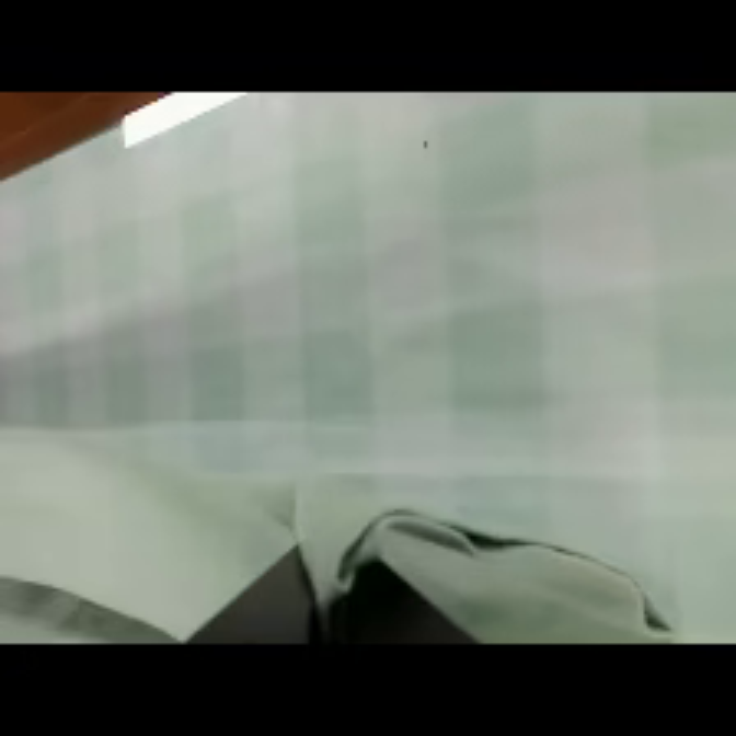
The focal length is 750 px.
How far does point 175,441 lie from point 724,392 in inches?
10.61

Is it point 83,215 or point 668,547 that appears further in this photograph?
point 83,215

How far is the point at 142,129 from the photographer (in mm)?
419

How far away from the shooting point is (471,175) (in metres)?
0.29

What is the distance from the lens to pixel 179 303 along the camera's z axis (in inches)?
15.80

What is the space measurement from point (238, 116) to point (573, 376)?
21.2cm

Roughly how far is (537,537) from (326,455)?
0.10 metres

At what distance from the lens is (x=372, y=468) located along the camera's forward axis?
0.33m

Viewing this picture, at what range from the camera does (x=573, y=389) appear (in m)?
0.27

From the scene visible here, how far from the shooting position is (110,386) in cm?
44.4

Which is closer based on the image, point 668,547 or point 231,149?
point 668,547

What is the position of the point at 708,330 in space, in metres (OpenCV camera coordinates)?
(0.124, -0.025, 0.241)

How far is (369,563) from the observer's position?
17.3 cm

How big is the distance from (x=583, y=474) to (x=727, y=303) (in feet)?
0.24

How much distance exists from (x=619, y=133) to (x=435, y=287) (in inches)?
3.34

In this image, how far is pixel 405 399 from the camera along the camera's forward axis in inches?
12.38

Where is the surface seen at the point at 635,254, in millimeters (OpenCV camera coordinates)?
(107, -52, 254)

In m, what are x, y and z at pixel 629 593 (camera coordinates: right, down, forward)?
(0.108, 0.064, 0.262)

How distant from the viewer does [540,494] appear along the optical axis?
0.28 meters

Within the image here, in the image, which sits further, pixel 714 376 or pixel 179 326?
pixel 179 326

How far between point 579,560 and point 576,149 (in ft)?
0.48
